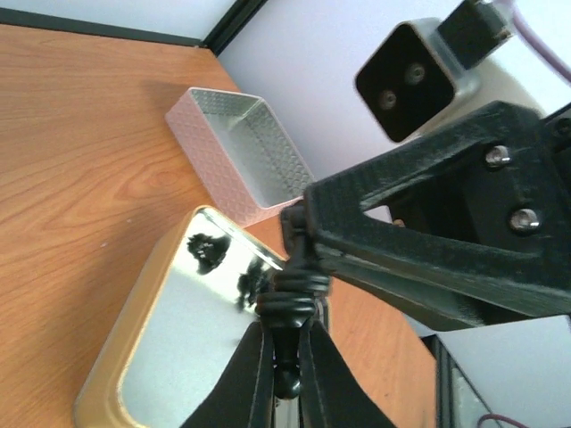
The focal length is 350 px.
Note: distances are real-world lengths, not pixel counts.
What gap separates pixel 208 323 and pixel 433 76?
0.267m

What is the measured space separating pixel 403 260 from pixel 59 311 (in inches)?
9.45

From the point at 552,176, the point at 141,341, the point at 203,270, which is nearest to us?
the point at 552,176

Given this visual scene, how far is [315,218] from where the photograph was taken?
8.9 cm

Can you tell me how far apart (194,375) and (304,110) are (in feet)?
1.665

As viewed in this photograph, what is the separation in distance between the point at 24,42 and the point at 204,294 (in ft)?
0.964

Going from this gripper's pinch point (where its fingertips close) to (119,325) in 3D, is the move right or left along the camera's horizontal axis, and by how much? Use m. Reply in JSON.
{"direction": "left", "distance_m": 0.118}

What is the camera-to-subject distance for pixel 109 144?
0.341 metres

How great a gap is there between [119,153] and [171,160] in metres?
0.063

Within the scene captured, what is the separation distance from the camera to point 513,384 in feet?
2.241

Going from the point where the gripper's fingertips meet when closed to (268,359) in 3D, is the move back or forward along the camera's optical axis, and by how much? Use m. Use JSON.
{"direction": "back", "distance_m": 0.020}

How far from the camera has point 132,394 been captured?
24.1cm

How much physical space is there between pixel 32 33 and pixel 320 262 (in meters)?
0.402

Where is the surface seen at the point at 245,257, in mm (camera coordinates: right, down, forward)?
(-39, 44, 365)

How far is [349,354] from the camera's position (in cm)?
45.8

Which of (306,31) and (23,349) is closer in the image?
(23,349)

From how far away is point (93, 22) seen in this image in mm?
441

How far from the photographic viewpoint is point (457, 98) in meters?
0.144

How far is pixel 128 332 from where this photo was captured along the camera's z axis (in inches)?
8.84

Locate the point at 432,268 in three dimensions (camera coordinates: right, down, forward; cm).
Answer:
(3.8, 1.4, 8.9)

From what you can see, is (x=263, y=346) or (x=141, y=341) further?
(x=141, y=341)

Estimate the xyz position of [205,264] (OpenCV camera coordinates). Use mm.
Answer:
(-77, 49, 347)

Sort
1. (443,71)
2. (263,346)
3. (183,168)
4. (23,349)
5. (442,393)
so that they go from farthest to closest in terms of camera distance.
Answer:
1. (442,393)
2. (183,168)
3. (23,349)
4. (443,71)
5. (263,346)

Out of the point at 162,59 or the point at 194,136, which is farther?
the point at 162,59

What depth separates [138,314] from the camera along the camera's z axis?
0.234 m

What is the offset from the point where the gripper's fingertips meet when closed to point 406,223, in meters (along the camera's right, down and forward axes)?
(0.048, -0.031, 0.043)

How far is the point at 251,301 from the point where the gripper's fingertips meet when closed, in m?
0.279
